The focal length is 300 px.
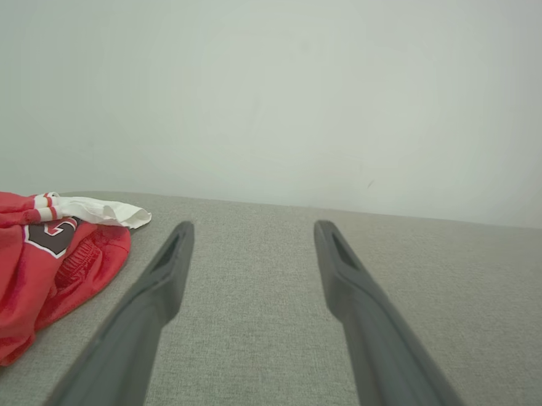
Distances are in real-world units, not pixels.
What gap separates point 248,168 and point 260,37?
0.792ft

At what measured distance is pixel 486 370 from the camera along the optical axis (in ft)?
0.81

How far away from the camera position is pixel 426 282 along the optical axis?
34.2cm

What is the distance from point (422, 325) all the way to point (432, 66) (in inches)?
19.83

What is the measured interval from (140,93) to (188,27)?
148 mm

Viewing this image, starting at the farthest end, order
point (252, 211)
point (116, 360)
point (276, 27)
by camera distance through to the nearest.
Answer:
point (276, 27) → point (252, 211) → point (116, 360)

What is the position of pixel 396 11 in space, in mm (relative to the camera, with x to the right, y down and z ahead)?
(219, -335, 545)

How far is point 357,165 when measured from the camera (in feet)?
2.13

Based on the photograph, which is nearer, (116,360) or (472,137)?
(116,360)

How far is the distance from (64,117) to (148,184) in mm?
203

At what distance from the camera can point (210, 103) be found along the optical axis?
57.8 cm

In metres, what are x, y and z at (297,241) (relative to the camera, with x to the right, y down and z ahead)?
(0.034, 0.050, 0.386)

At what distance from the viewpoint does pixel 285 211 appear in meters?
0.47

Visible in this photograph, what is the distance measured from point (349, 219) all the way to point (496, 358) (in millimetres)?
262

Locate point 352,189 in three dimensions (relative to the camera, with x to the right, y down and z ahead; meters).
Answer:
(0.178, -0.028, 0.669)

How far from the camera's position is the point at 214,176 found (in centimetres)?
63.3

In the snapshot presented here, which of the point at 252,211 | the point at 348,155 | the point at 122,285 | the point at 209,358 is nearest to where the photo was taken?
the point at 209,358

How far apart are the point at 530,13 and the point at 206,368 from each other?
0.78 metres

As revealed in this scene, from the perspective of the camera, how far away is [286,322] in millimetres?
264

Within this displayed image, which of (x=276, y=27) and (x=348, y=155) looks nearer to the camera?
(x=276, y=27)

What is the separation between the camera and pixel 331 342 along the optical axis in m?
0.25

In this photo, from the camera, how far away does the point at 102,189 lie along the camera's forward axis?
624mm

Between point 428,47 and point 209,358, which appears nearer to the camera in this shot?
point 209,358
